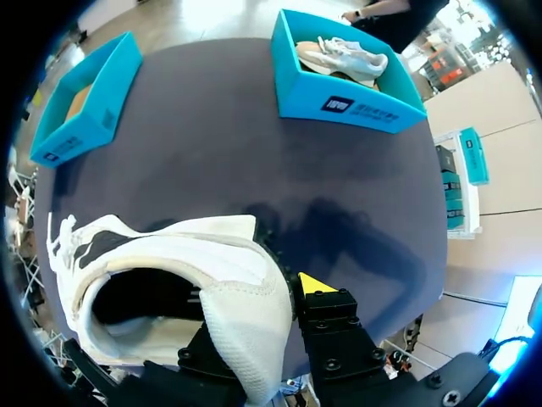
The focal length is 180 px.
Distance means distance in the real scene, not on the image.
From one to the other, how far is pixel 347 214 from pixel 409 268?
29.9cm

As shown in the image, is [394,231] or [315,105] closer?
[315,105]

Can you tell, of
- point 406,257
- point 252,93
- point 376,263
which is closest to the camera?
point 252,93

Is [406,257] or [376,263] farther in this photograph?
[406,257]

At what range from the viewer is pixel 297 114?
1.125 ft

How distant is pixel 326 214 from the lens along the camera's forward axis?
0.359m

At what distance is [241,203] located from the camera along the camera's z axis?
320 millimetres

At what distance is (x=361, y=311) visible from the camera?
36.6cm

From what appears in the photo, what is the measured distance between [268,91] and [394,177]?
15.52 inches

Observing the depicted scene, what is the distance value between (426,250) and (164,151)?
0.784 meters

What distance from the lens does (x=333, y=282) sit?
352mm

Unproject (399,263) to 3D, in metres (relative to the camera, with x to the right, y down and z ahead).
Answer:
(0.327, 0.154, 0.408)

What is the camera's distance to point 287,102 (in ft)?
0.972

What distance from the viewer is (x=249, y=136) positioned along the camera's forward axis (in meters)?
0.331

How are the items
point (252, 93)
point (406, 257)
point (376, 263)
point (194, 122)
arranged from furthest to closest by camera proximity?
point (406, 257) > point (376, 263) > point (252, 93) > point (194, 122)

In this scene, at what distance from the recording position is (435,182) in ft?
1.599

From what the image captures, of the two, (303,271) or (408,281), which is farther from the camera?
(408,281)

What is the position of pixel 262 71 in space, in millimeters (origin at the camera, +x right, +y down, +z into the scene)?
(-52, -342, 348)

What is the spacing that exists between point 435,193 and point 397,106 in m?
0.409

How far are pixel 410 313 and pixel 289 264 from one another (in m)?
0.507

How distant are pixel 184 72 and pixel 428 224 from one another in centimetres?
86.2

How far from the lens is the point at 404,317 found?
41.0 cm

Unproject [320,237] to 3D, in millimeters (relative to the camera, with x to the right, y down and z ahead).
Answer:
(76, 59, 352)
